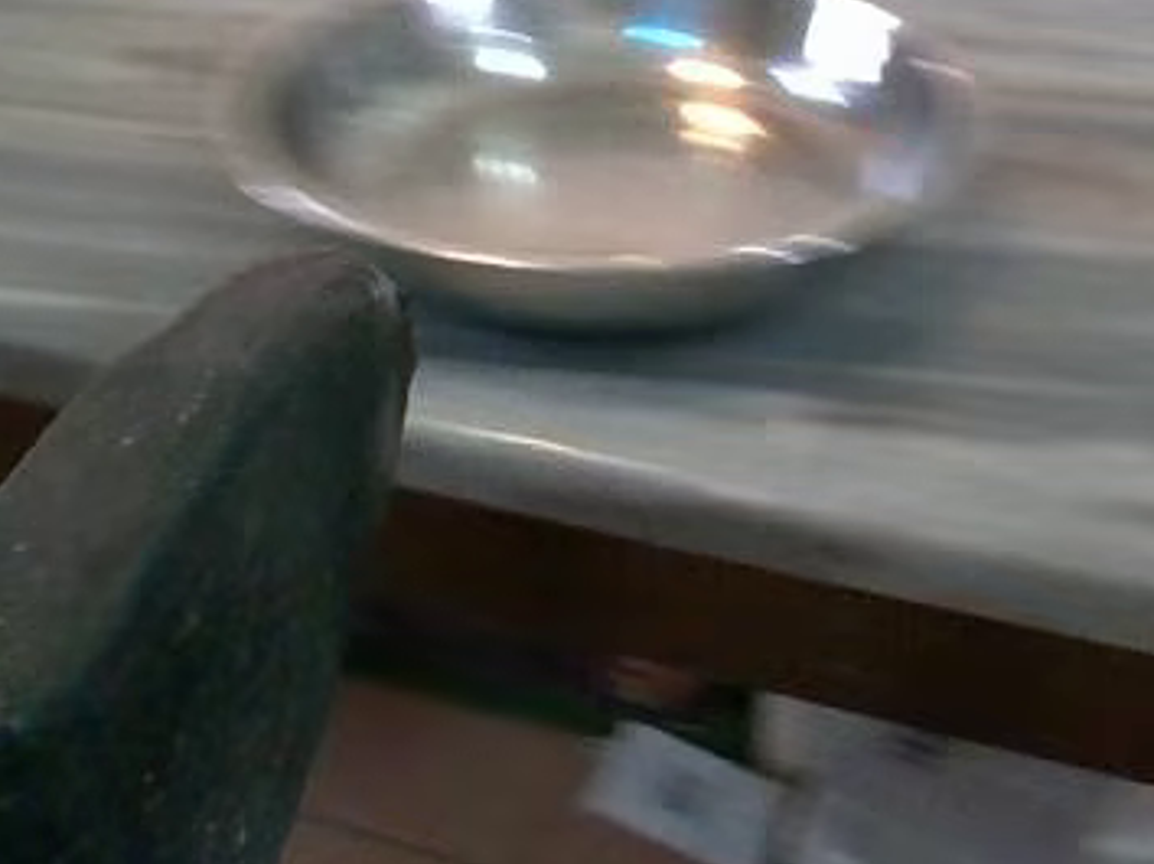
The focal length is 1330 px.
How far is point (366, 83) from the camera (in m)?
0.304
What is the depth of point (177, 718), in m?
0.063
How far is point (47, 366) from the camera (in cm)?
24.5
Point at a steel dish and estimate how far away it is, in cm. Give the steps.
Position in the image: (598, 132)
Opposite edges: (242, 143), (969, 143)
Size in pixels = 969 - 242 = 727 px
Actual size ≈ 15.0 cm
Depth = focal length × actual size / size in pixels = 1330 × 15.0 / 727 = 27.4 cm
